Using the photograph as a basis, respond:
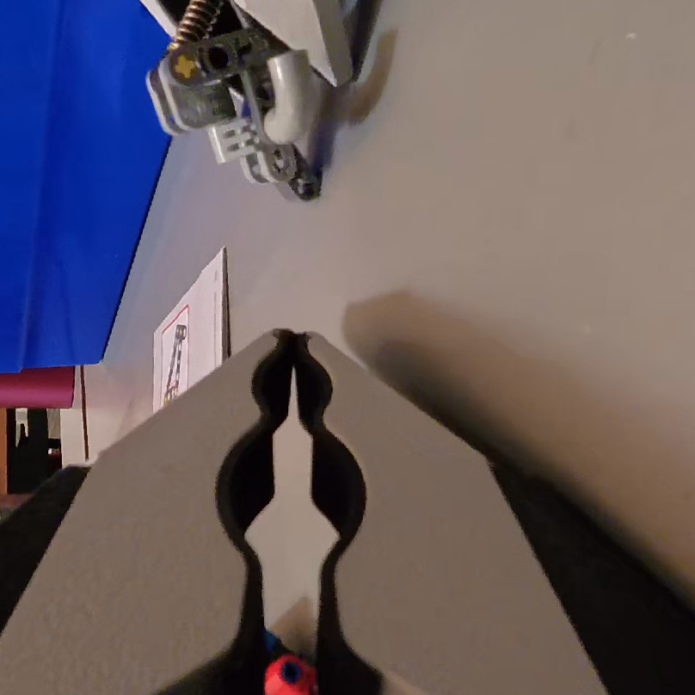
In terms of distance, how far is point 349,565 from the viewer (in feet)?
0.257

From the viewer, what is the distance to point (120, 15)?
0.249 m

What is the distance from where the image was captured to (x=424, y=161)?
0.135m

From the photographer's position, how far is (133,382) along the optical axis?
366mm

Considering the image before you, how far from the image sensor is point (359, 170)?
0.156 metres

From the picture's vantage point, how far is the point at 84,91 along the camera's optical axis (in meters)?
0.271

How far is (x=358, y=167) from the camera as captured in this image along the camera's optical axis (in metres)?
0.158

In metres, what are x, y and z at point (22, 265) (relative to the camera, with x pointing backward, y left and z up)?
(-0.347, 0.169, 0.041)

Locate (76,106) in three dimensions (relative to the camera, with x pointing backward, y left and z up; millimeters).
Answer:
(-275, 109, 94)

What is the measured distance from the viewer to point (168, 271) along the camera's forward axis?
30.5 cm

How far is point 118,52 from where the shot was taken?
0.260m

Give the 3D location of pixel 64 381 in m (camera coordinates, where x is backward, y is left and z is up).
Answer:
(-0.591, 0.253, -0.031)
